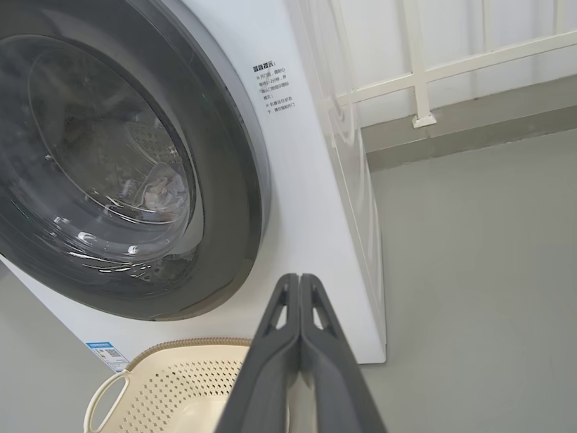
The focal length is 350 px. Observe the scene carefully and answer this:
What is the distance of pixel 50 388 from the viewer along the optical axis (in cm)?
75.9

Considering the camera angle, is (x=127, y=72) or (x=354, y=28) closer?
(x=127, y=72)

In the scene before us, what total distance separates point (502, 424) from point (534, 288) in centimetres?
25.6

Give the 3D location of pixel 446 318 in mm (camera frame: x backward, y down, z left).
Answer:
(-584, 177, -273)

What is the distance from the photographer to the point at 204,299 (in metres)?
0.431

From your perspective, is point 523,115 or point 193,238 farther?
point 523,115

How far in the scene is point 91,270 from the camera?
0.478 m

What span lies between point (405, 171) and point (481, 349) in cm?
65.1

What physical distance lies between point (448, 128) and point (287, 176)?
0.845 meters

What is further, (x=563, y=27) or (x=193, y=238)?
(x=563, y=27)

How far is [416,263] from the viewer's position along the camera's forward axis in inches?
28.41

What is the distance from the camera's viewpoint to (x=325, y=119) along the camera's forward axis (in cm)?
35.6

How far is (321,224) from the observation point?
399 millimetres

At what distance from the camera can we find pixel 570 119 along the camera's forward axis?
95.5cm

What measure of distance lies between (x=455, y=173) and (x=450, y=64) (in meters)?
0.316

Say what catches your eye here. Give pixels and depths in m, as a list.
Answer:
- white railing (476, 64): 0.972 m

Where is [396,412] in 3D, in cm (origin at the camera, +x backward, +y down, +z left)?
(-47.8, 28.2, -15.5)

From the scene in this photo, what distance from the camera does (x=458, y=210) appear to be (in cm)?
82.5
